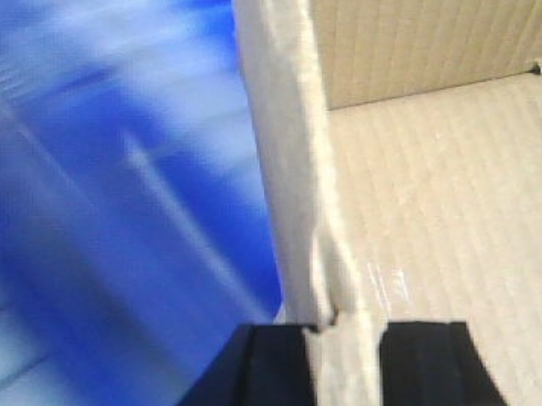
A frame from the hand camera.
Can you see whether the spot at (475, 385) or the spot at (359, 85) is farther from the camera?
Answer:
My answer is the spot at (359, 85).
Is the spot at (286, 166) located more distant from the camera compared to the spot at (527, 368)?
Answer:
nope
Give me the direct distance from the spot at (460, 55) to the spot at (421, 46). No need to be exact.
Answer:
About 0.02 m apart.
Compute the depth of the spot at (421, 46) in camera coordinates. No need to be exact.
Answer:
Roughly 0.29 m.
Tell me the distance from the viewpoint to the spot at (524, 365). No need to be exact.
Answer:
Somewhere near 0.28 m.
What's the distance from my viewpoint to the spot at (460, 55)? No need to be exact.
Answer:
0.31 m.
